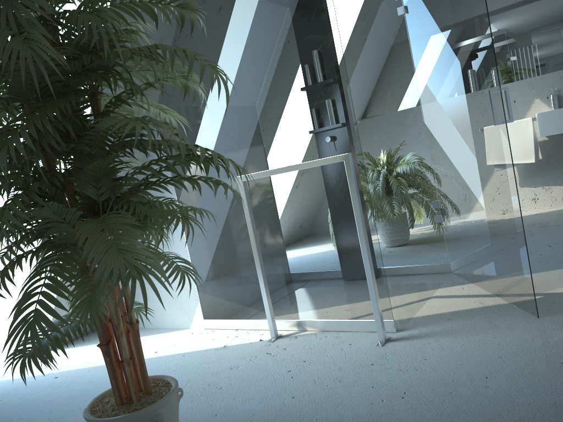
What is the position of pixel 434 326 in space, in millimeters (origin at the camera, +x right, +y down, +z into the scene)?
(705, 535, 2252)

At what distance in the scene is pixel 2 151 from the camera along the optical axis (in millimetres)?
1130

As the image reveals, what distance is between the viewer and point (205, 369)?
230cm

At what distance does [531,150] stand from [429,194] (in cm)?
186

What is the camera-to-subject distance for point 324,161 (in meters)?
2.18

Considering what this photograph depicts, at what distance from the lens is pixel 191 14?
153cm

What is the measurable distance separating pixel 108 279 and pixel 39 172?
47 centimetres

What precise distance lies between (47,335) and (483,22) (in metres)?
1.99

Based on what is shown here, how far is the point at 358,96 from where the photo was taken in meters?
3.23

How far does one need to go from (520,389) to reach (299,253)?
1.20 m

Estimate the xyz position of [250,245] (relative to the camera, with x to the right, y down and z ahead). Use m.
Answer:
(-0.17, 0.19, 2.66)

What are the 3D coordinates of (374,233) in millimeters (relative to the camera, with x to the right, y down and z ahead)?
(427, 103, 2248)

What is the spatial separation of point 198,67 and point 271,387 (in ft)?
5.52

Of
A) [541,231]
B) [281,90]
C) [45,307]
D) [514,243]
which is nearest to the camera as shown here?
[45,307]

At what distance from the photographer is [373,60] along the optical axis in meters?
3.13

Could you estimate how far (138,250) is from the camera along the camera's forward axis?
41.5 inches

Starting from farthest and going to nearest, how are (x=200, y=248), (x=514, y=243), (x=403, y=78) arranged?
(x=403, y=78) → (x=200, y=248) → (x=514, y=243)

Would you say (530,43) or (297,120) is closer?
(297,120)

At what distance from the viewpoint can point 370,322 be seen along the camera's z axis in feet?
7.67

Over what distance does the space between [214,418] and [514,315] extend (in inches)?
54.7

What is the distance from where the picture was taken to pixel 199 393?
205cm

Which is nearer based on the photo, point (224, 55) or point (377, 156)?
point (224, 55)

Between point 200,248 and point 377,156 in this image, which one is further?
point 377,156
